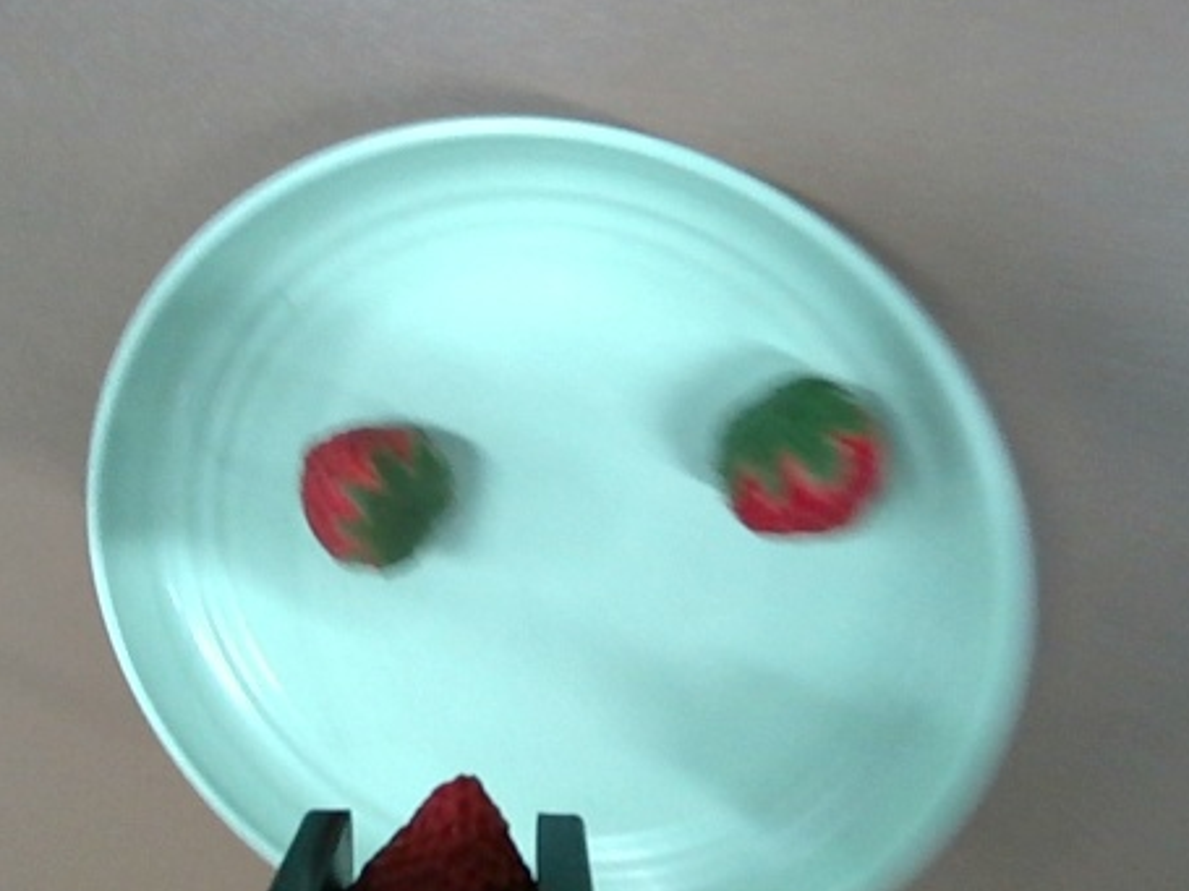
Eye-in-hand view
> Tell me the width of the small red strawberry @ [372, 482] in the real world. Give it in millimeters. Return JSON.
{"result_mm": 31}
